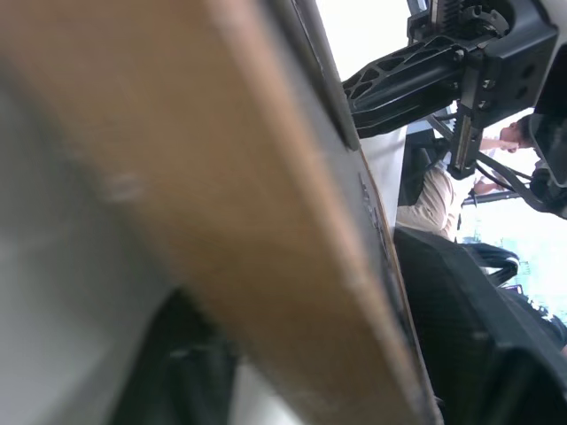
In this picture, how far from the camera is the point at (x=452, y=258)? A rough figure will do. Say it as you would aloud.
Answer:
Three inches.
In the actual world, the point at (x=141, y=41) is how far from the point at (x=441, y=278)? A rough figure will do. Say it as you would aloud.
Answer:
Three inches.
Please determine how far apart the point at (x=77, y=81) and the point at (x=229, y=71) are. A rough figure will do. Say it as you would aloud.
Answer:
One inch.
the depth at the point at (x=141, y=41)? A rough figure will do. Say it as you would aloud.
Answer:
Two inches.
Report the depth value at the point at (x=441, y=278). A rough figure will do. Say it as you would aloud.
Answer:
Three inches.
